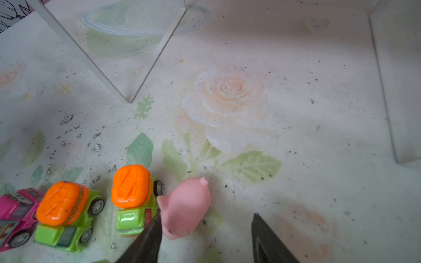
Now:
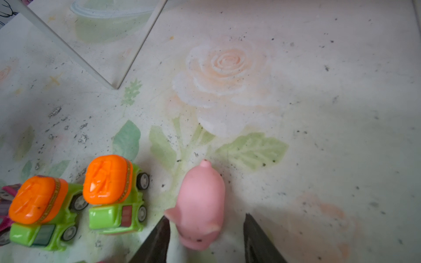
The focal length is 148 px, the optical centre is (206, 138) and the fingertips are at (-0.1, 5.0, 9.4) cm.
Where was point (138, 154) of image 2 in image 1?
[152, 164]
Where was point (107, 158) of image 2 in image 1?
[133, 167]
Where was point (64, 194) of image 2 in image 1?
[85, 198]
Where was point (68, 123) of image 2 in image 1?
[81, 131]
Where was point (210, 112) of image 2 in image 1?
[216, 130]
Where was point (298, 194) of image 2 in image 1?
[289, 204]
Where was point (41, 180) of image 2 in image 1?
[68, 185]
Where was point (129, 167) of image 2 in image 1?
[149, 176]
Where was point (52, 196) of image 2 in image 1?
[77, 201]
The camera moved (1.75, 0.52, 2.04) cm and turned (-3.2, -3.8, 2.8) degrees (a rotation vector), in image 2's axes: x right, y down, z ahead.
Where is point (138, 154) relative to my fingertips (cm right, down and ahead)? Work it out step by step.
In image 1: (152, 164)
Lens distortion: small
With the camera's turn undone = (152, 164) rotated by (3.2, 3.8, -2.8) degrees = (164, 157)
Parallax in x = 164 - 138 = 26 px
Pixels from centre = 164 - 206 = -42 px
Depth = (focal length * move right - pixels from centre * move ahead) / parallax = (148 * 1.75 - (-42) * 2.04) / 26 = (259 - (-85.68)) / 26 = 344.68 / 26 = 13.3 cm
Right of the camera = (x - centre x) * depth / focal length = (138 - 206) * 13.3 / 148 = -6.1 cm
Down from the camera = (y - centre y) * depth / focal length = (154 - 138) * 13.3 / 148 = 1.4 cm
Offset = (right, down, depth) - fingertips = (-6.1, 1.4, 13.3) - (-0.1, 5.0, 9.4) = (-6.0, -3.6, 3.9) cm
Would closing now pinch that exact spot? no
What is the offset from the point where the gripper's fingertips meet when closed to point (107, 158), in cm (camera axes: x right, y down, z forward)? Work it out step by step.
In image 1: (133, 167)
Lens distortion: small
With the camera's turn undone = (133, 167) rotated by (3.2, 3.8, -2.8) degrees = (147, 161)
Parallax in x = 147 - 107 = 40 px
Pixels from centre = 147 - 206 = -59 px
Depth = (focal length * move right - pixels from centre * move ahead) / parallax = (148 * 1.75 - (-59) * 2.04) / 40 = (259 - (-120.36)) / 40 = 379.36 / 40 = 9.5 cm
Right of the camera ≈ -6.4 cm
Down from the camera ≈ 1.1 cm
Offset = (right, down, depth) - fingertips = (-6.4, 1.1, 9.5) - (-0.1, 5.0, 9.4) = (-6.3, -3.9, 0.1) cm
Would closing now pinch that exact spot? no
